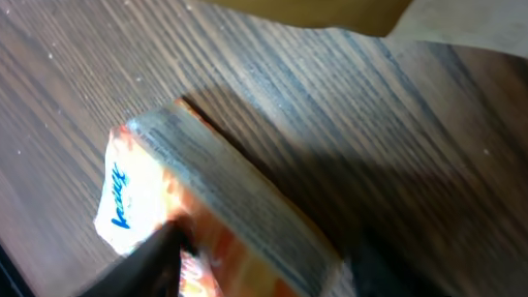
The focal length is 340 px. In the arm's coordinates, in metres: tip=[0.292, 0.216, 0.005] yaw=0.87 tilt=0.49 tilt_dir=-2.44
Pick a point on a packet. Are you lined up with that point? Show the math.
Packet: pixel (180, 176)
Spot straight below the gripper: (274, 239)
Offset right in the picture ≈ -0.022 m
Offset up in the picture ≈ 0.020 m
Picture right, in the arm's axes = (cos(yaw), sin(yaw)) = (cos(0.87), sin(0.87)) = (0.645, 0.764)
Picture up, in the arm's axes = (-sin(yaw), cos(yaw)) = (-0.764, 0.645)
Move = offset right × picture right + offset up × picture up = -0.022 × (0.645, 0.764) + 0.020 × (-0.764, 0.645) = (-0.029, -0.004) m
Target = tip + move = (0.292, 0.216) + (-0.029, -0.004) = (0.263, 0.212) m
Length of the move = √((-0.029)² + (-0.004)²) = 0.029 m
Lined up (within 0.02 m)? 0.029 ≥ 0.02, so no
